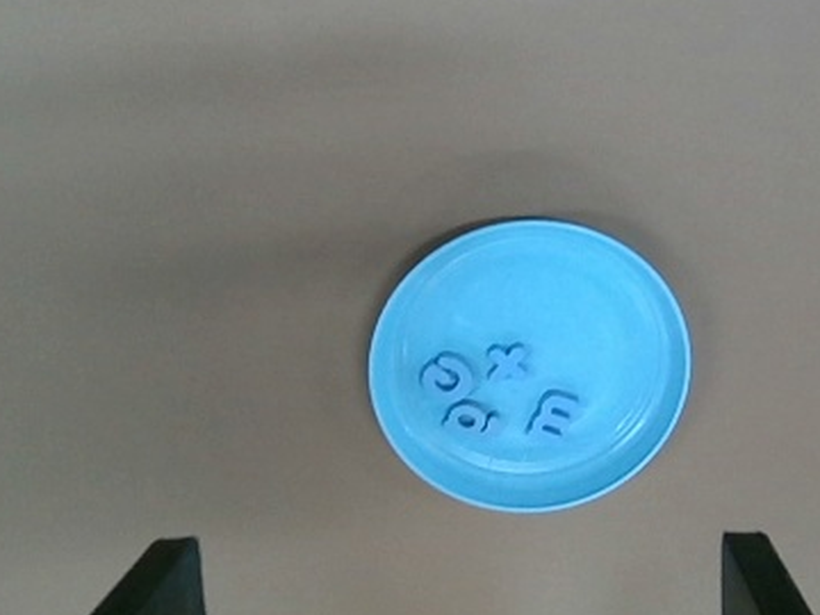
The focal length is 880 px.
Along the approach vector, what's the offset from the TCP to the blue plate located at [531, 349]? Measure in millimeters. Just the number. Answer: 387
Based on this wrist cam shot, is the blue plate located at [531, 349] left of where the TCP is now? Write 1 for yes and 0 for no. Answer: 0
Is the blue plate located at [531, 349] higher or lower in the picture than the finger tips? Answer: higher
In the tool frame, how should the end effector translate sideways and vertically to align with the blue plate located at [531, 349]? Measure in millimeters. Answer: right 22, down 61
